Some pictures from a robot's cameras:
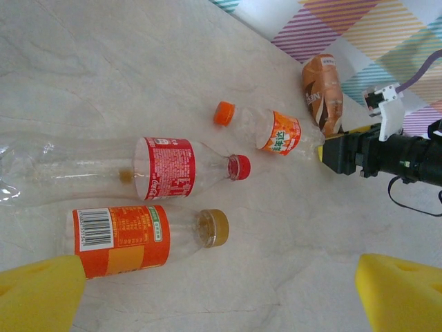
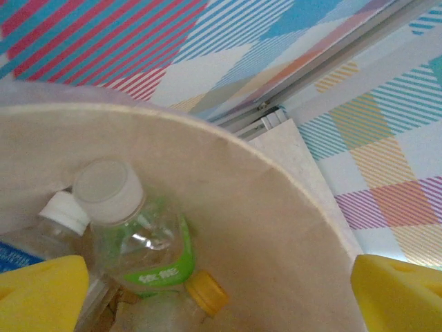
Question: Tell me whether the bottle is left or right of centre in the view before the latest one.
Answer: Left.

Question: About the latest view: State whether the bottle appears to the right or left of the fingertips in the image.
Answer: Left.

